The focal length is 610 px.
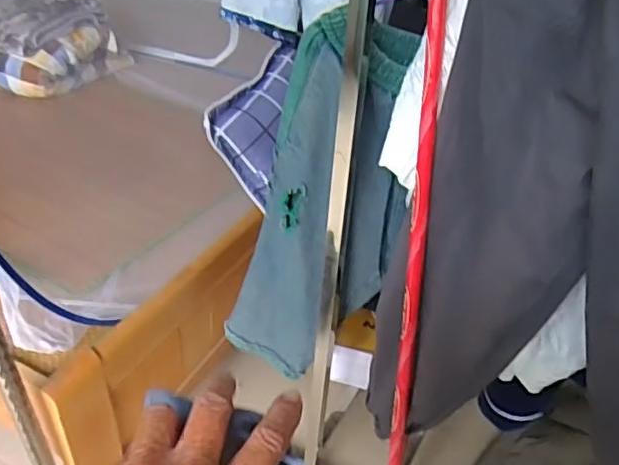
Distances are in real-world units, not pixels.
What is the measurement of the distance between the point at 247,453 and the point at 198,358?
102.3 cm

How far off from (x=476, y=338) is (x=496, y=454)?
27.11 inches

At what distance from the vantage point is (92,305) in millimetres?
1057

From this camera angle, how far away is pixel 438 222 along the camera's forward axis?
769mm

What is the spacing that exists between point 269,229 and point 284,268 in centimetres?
7.3

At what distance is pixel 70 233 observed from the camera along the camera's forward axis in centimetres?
132.1

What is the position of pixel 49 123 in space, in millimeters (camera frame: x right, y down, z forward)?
(-689, -289, 1631)

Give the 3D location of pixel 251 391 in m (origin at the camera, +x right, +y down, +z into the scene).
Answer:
(-0.138, 0.378, 1.437)

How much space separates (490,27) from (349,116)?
234 millimetres

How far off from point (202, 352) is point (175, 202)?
36.3 cm

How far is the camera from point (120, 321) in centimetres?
97.9

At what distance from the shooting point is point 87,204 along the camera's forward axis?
4.610 feet

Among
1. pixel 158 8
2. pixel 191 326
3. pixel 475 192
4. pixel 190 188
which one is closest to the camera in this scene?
pixel 475 192

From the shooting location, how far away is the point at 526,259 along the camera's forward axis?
67.1cm

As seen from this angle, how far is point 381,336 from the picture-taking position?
88.5 centimetres

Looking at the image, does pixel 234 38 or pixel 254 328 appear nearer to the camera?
pixel 254 328

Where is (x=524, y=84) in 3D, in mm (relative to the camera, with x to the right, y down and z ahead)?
(219, -150, 612)

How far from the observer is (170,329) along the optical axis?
1.137 meters

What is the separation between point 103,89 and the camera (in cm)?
176.0

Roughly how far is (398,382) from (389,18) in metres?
0.597

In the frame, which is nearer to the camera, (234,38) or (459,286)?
(459,286)

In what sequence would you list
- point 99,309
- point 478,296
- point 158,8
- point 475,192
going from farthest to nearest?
point 158,8, point 99,309, point 478,296, point 475,192

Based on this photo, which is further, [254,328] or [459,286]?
[254,328]
